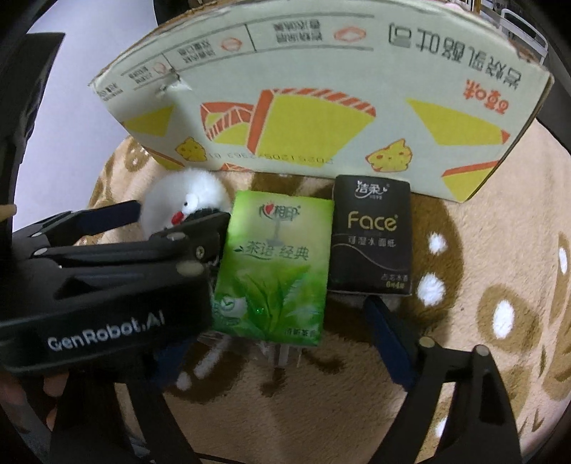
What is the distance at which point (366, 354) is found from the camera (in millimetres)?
108

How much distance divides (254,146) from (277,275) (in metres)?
0.074

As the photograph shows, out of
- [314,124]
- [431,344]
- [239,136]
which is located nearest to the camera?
[431,344]

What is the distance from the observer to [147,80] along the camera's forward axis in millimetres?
72

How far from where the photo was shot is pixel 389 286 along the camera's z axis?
0.097 metres

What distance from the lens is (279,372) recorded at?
0.118 m

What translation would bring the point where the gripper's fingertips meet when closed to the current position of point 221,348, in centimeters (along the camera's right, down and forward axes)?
(-4.3, 3.9, 0.1)

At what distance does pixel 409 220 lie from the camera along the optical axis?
0.104 meters

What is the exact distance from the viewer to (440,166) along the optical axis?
3.57 inches

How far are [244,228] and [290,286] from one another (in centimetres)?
3.5

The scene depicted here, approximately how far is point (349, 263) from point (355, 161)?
0.055m

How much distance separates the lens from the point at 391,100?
67 mm

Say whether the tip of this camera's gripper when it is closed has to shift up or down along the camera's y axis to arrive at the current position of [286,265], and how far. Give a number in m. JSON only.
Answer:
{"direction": "up", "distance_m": 0.024}

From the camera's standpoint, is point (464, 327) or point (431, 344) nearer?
point (431, 344)

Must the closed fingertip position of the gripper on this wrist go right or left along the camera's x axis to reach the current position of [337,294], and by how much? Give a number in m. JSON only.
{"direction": "right", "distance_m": 0.030}

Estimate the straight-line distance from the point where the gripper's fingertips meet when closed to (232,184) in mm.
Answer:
86

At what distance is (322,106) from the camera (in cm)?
8.1

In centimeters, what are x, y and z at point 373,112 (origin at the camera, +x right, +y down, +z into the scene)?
(3.7, -5.2, 7.6)

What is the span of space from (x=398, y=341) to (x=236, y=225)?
3.50 inches

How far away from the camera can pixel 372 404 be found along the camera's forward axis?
0.316 feet

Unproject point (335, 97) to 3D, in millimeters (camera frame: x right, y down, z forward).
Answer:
(21, -57, 75)

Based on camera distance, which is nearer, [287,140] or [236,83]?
[236,83]

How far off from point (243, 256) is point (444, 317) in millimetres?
121

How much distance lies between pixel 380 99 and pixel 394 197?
5.6 cm

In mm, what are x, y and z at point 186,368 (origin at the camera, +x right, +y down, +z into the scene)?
(-73, 98, 131)

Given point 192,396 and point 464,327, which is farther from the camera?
point 192,396

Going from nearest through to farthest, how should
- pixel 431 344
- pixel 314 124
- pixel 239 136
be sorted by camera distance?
1. pixel 431 344
2. pixel 314 124
3. pixel 239 136
